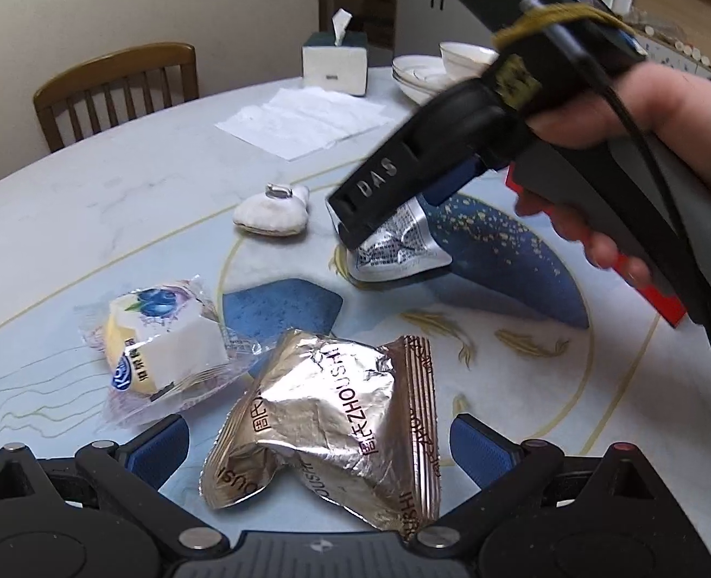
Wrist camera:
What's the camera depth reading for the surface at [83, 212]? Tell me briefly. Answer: About 30.7 centimetres from the camera.
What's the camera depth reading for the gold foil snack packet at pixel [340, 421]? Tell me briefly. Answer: About 14.4 centimetres from the camera.
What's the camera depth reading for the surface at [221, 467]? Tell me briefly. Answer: About 13.8 centimetres from the camera.
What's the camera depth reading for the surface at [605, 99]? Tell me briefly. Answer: About 10.1 centimetres from the camera.
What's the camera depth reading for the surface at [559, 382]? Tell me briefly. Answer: About 20.9 centimetres from the camera.
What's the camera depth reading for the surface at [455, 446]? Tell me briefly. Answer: About 13.4 centimetres from the camera.
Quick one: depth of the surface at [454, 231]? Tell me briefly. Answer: Close to 30.3 centimetres.
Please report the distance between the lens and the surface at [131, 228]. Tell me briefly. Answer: Close to 28.8 centimetres.
